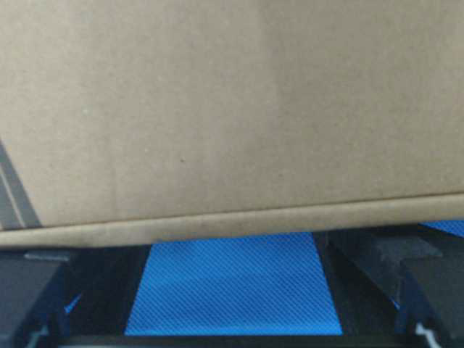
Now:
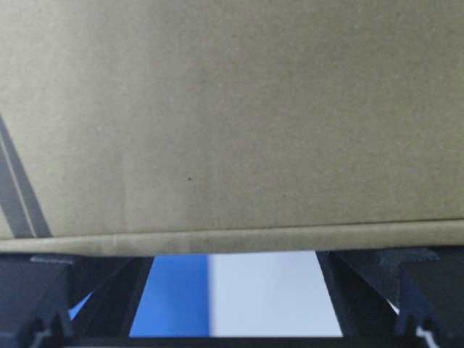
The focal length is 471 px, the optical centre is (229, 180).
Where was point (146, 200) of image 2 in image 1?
moved
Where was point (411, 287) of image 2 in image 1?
on the gripper
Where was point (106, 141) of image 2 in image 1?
moved
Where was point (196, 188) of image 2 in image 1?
moved
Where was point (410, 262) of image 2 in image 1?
on the gripper
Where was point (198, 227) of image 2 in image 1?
moved
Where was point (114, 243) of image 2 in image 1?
moved
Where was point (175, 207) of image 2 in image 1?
moved
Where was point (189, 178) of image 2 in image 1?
moved
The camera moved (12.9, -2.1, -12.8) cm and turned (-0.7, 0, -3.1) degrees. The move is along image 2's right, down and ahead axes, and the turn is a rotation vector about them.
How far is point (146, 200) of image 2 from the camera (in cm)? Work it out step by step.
Same point in image 1: it moved, so can't triangulate
Estimated depth ≈ 9.5 cm
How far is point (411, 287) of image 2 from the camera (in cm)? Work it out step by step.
Same point in image 1: it moves with the camera, so can't triangulate
Estimated depth ≈ 8.7 cm
